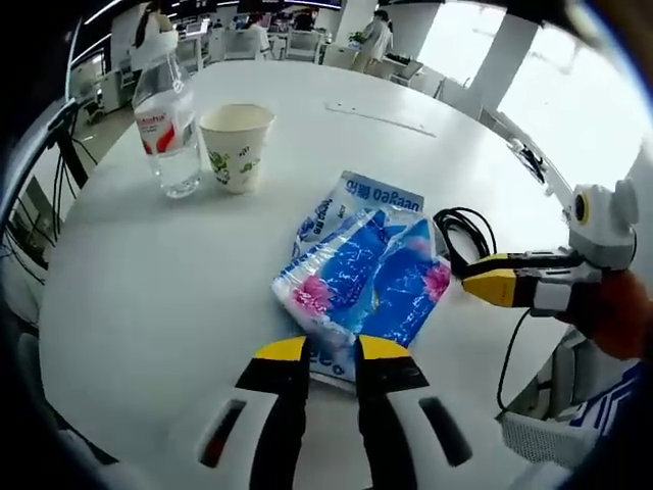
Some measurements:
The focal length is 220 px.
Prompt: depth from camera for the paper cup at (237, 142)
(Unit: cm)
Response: 16

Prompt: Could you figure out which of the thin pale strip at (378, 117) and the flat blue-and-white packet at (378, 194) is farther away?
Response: thin pale strip

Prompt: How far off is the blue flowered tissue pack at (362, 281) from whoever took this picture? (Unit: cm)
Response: 16

